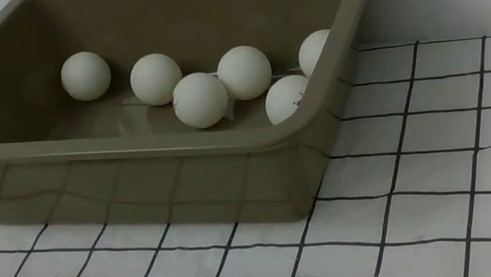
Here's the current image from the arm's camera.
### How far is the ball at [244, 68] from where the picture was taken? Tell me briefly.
From the lens, the ball at [244, 68] is about 61.0 centimetres away.

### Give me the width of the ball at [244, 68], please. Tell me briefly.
The ball at [244, 68] measures 3.9 centimetres across.

